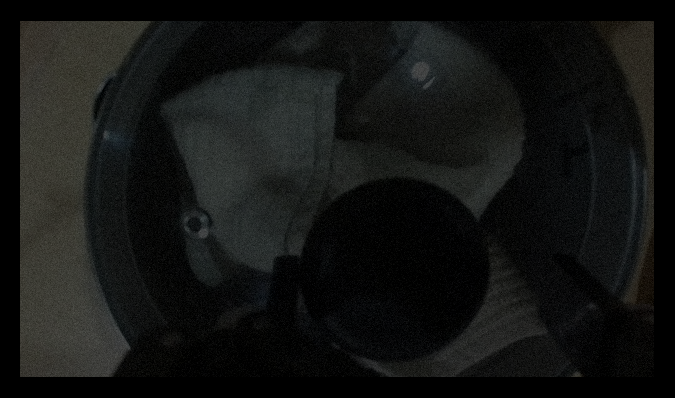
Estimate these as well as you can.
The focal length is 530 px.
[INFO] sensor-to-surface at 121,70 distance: 7.4 in
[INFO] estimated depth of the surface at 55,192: 11.3 in
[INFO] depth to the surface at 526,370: 9.1 in
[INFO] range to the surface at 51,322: 12.0 in
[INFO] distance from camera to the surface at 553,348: 9.0 in
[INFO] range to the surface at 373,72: 9.3 in
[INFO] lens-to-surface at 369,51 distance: 9.7 in
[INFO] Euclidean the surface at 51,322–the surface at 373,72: 9.1 in
